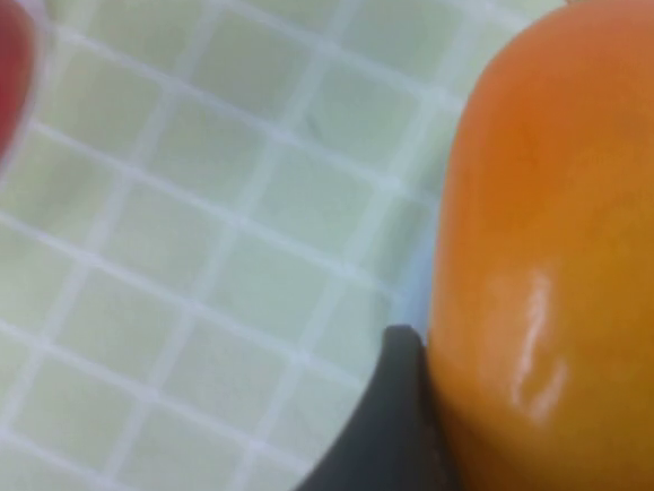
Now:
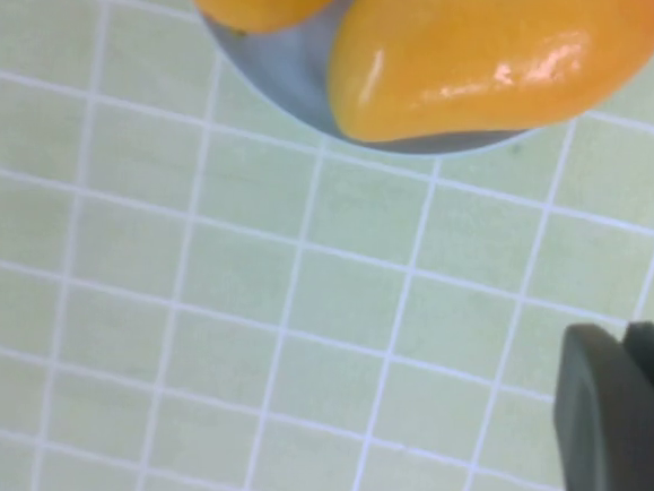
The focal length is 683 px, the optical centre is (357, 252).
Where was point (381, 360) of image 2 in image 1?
out of view
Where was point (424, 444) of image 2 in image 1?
out of view
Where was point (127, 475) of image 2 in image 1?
out of view
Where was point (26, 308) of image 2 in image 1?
out of view
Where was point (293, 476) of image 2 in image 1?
out of view
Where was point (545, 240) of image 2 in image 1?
out of view
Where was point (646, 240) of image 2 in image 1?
out of view
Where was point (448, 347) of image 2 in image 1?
out of view
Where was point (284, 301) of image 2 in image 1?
out of view
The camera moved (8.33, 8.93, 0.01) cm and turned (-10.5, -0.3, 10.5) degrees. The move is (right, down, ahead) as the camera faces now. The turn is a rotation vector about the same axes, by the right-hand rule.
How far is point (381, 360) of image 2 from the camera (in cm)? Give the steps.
Same point in image 1: out of view, so can't triangulate
Depth ≈ 30.7 cm
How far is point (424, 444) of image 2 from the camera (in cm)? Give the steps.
Same point in image 1: out of view, so can't triangulate
Depth ≈ 31.2 cm
